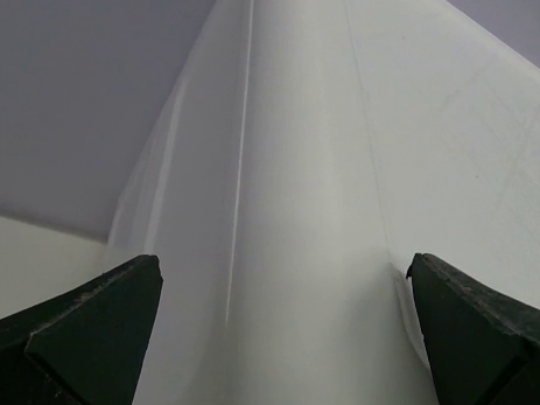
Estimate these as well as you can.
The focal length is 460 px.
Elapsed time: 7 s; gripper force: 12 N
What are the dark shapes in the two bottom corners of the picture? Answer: They appear to be the dark fingers of the gripper.
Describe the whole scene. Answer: A pale, smooth, slightly translucent sheet-like material fills most of the view, with soft folds and creases running down it. A plain grey surface shows behind it, with a lighter area at the left. Two dark gripper fingers reach in from the bottom corners.
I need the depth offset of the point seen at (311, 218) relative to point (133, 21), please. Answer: I'd say -0.254 metres.
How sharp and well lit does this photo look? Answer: It looks rather soft and dimly lit, with low contrast.
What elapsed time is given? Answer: 7 s
